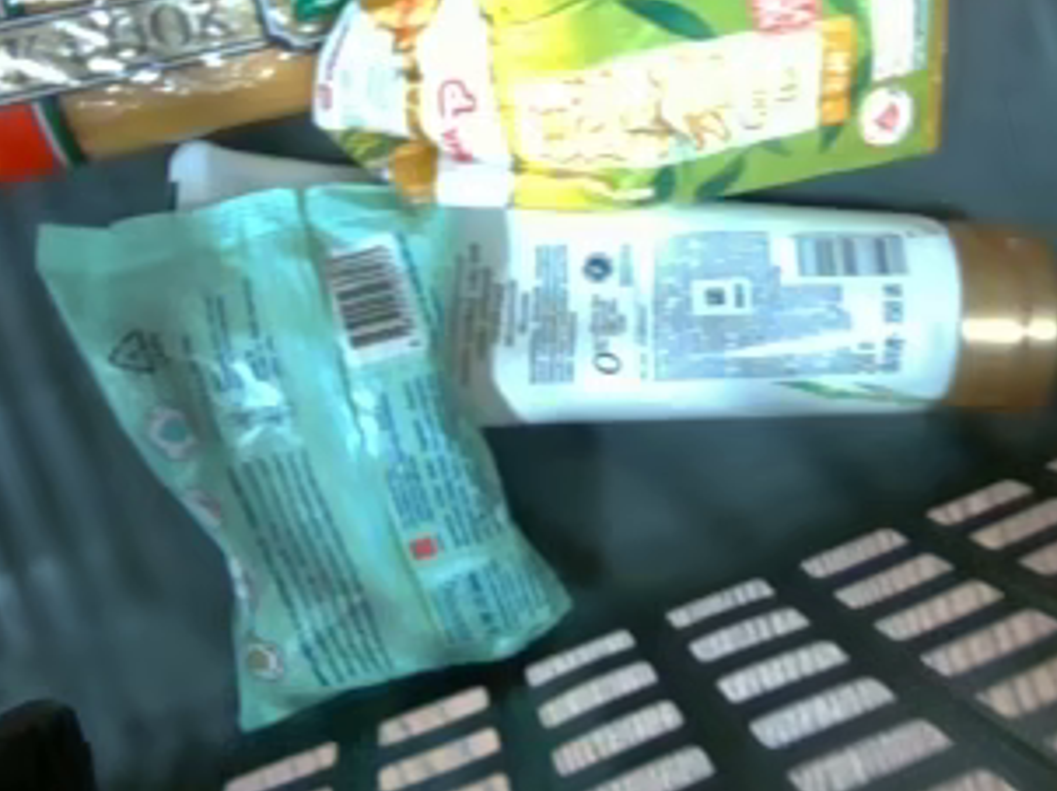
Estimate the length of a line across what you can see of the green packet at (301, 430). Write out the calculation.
True size ≈ 10.7 cm
Endpoints: (220, 208), (393, 678)
Size in pixels = sqrt((393 - 220)^2 + (678 - 208)^2) = 501 px
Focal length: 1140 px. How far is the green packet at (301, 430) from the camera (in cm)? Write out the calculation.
Depth = focal length * true size / size in pixels = 1140 * 10.7 / 501 = 24.3 cm
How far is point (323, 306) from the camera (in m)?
0.226
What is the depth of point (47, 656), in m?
0.261
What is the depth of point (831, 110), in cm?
25.5
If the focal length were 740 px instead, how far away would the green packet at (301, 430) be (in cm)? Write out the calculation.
Depth = focal length * true size / size in pixels = 740 * 10.7 / 501 = 15.8 cm
